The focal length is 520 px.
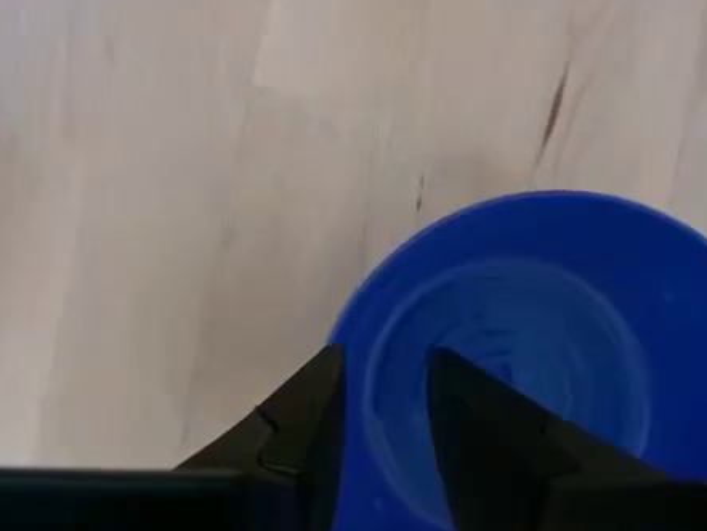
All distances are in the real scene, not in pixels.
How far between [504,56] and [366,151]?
55 millimetres

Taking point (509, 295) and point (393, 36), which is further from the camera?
point (393, 36)

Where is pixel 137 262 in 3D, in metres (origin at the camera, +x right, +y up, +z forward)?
(-0.070, 0.001, 0.166)

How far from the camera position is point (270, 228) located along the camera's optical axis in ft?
0.550

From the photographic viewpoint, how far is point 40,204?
165 millimetres

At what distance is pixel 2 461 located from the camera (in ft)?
0.533

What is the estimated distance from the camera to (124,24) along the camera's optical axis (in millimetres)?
167

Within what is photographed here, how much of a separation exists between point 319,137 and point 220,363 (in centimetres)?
8.0

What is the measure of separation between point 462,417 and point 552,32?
142 mm

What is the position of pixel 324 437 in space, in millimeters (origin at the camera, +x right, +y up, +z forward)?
(-4, -24, 71)

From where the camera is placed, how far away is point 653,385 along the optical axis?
144 millimetres

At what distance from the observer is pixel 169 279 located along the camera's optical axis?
16.6 cm

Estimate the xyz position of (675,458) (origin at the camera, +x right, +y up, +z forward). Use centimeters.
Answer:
(8.7, -5.2, 14.1)

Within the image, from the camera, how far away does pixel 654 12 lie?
0.570 feet

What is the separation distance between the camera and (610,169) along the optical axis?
6.78 inches

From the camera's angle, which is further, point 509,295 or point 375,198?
point 375,198

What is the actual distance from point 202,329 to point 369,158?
0.254ft

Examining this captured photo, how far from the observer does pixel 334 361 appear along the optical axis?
9.6cm

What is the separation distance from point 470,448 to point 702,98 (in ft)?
0.520

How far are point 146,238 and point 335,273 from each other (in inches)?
2.45
